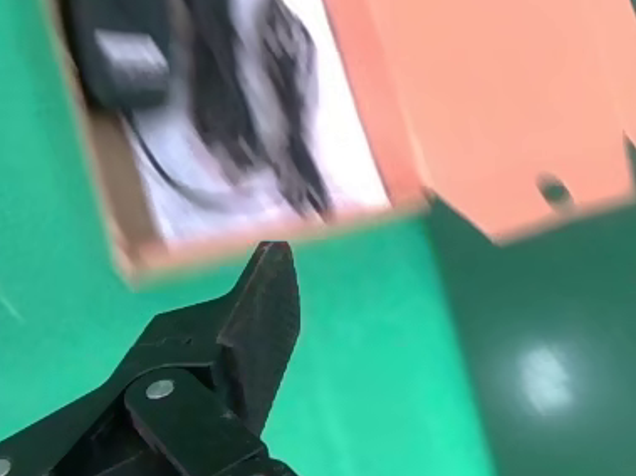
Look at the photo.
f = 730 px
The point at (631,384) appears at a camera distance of 0.56 m.
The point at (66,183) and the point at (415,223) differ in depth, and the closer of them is the point at (66,183).
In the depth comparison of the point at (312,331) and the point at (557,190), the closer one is the point at (312,331).
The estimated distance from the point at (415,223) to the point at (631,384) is 0.23 m.
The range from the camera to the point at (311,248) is 0.49 m.
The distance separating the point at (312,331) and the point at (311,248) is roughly 0.05 m.
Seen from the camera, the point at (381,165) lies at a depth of 0.52 m.
